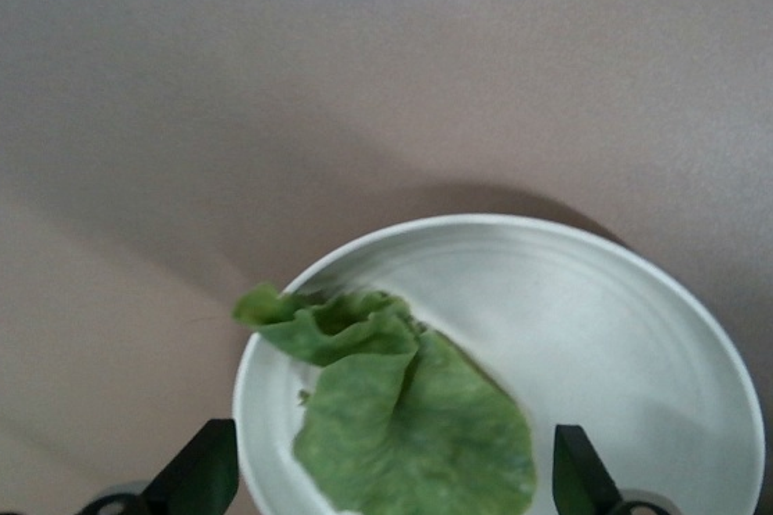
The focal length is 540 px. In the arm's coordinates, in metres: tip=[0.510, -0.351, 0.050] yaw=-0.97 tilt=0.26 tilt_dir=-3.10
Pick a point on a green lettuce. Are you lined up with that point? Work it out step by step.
Green lettuce: at (412, 422)
Spot straight below the gripper: (418, 375)
Gap right in the picture ≈ -0.004 m
Gap up in the picture ≈ -0.024 m
Picture right, in the arm's axes = (cos(yaw), sin(yaw)) = (cos(-0.97), sin(-0.97)) = (0.565, -0.825)
Picture up, in the arm's axes = (-sin(yaw), cos(yaw)) = (0.825, 0.565)
Move = gap right × picture right + gap up × picture up = -0.004 × (0.565, -0.825) + (-0.024) × (0.825, 0.565) = (-0.022, -0.010) m
New position = tip + move = (0.510, -0.351) + (-0.022, -0.010) = (0.488, -0.361) m
Distance to move = √((-0.022)² + (-0.010)²) = 0.024 m
Lined up (within 0.02 m)? 0.024 ≥ 0.02, so no
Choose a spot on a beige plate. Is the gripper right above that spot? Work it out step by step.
Beige plate: at (619, 365)
Spot straight below the gripper: (418, 375)
Gap right in the picture ≈ 0.075 m
Gap up in the picture ≈ 0.003 m
Picture right, in the arm's axes = (cos(yaw), sin(yaw)) = (cos(-0.97), sin(-0.97)) = (0.565, -0.825)
Picture up, in the arm's axes = (-sin(yaw), cos(yaw)) = (0.825, 0.565)
Move = gap right × picture right + gap up × picture up = 0.075 × (0.565, -0.825) + 0.003 × (0.825, 0.565) = (0.045, -0.060) m
New position = tip + move = (0.510, -0.351) + (0.045, -0.060) = (0.555, -0.411) m
Distance to move = √(0.045² + (-0.060)²) = 0.075 m
Lined up (within 0.02 m)? 0.075 ≥ 0.02, so no
